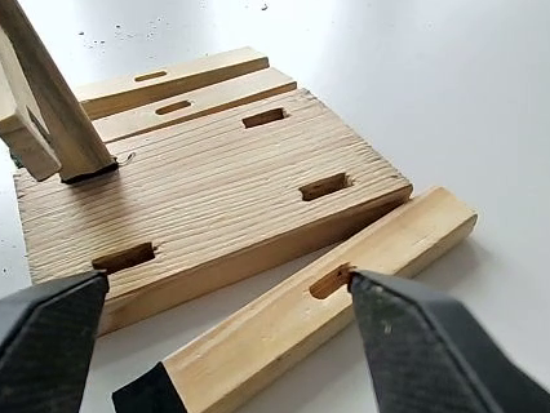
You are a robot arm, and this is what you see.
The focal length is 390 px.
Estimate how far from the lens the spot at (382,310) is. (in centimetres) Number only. 8.3
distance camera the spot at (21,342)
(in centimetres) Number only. 5.9
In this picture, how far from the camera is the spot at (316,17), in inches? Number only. 18.3
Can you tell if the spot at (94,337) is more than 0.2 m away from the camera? nope
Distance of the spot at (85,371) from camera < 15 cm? yep
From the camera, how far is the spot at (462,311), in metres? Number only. 0.070
